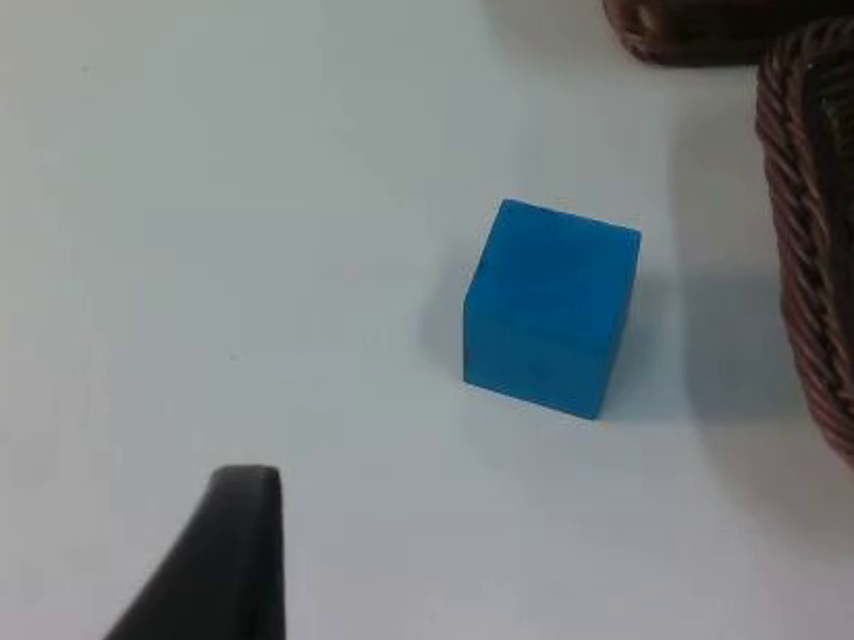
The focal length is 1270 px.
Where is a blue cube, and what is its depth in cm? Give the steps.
Location: (551, 285)
Endpoints: (521, 398), (569, 215)
Apparent size = sqrt((569 - 521)**2 + (398 - 215)**2) = 189 px
Actual size ~ 6.5 cm
Distance from the camera = focal length * actual size / apparent size = 1270 * 6.5 / 189 = 43.7 cm
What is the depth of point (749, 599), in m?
0.396
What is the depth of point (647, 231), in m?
0.489
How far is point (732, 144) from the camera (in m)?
0.513
